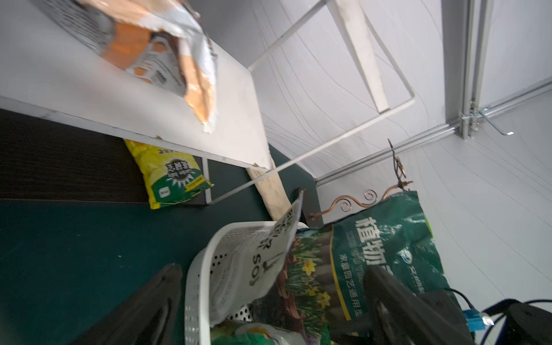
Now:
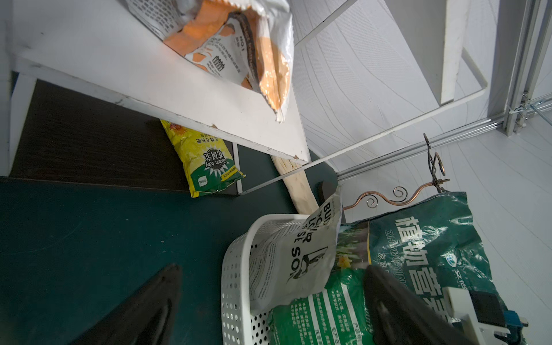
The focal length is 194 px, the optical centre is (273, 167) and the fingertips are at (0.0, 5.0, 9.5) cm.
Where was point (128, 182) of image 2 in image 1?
[80, 196]
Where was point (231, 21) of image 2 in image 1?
[159, 39]
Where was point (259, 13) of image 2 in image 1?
[174, 34]
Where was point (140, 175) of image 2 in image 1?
[94, 189]
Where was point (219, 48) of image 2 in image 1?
[157, 63]
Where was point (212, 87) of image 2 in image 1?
[156, 99]
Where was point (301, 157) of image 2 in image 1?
[262, 165]
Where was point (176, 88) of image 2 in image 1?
[114, 102]
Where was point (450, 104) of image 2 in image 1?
[388, 112]
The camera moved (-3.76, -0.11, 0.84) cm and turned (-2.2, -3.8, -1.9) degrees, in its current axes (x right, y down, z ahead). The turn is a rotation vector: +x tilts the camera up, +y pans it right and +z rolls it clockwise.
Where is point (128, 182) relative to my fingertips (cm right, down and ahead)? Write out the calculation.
Match in image 1: (80, 196)
Lens distortion: small
With the camera's turn undone = (80, 196) rotated by (2.2, 3.8, 1.9) degrees = (104, 181)
Shift in x = 104 - 128 = -24 px
Pixels from centre = 104 - 273 = -169 px
Depth = (focal length · move right - pixels from centre · move ahead) / shift = (194 · (-3.76) - (-169) · 0.84) / (-24) = (-729.44 - (-141.96)) / (-24) = -587.48 / (-24) = 24.5 cm
Right of the camera ≈ -18.4 cm
Down from the camera ≈ 1.7 cm
Offset = (right, down, depth) - fingertips = (-18.4, 1.7, 24.5) - (0.0, 5.0, 9.5) = (-18.4, -3.3, 15.0) cm
Is that point where the fingertips would close? no
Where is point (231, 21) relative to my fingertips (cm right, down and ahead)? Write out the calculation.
Match in image 1: (159, 39)
Lens distortion: small
With the camera's turn undone = (159, 39) rotated by (2.2, 3.8, 1.9) degrees = (177, 29)
Shift in x = 177 - 231 = -54 px
Pixels from centre = 177 - 273 = -96 px
Depth = (focal length · move right - pixels from centre · move ahead) / shift = (194 · (-3.76) - (-96) · 0.84) / (-54) = (-729.44 - (-80.64)) / (-54) = -648.8 / (-54) = 12.0 cm
Right of the camera ≈ -2.6 cm
Down from the camera ≈ -8.5 cm
Offset = (right, down, depth) - fingertips = (-2.6, -8.5, 12.0) - (0.0, 5.0, 9.5) = (-2.6, -13.5, 2.5) cm
Is that point where the fingertips would close? no
